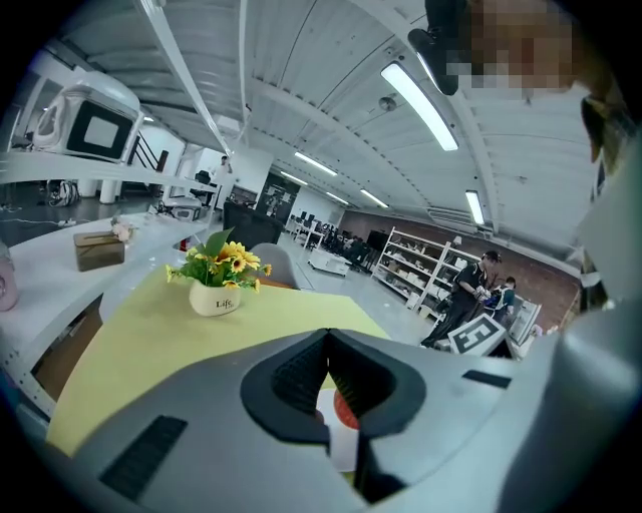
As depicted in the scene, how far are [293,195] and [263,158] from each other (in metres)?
1.48

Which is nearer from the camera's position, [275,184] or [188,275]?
[188,275]

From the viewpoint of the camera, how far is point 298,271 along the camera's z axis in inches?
119.14

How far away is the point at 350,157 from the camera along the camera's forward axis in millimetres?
3197

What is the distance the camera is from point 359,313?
0.64 meters

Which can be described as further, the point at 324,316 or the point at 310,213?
the point at 310,213

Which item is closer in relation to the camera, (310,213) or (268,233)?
(268,233)

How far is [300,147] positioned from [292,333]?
4.50 metres

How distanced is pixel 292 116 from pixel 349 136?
1194 millimetres

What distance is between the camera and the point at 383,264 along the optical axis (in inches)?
189.93

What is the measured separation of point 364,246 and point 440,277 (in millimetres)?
2420

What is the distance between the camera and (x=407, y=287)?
3.96 m

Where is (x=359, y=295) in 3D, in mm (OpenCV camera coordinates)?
(771, 850, 3066)

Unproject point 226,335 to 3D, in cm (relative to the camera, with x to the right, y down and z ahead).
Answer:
(-20.7, 17.4, 27.2)

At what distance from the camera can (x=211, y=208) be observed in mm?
1480

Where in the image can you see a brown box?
[99,248]

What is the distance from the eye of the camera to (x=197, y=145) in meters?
1.18

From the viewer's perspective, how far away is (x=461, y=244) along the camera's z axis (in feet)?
10.31
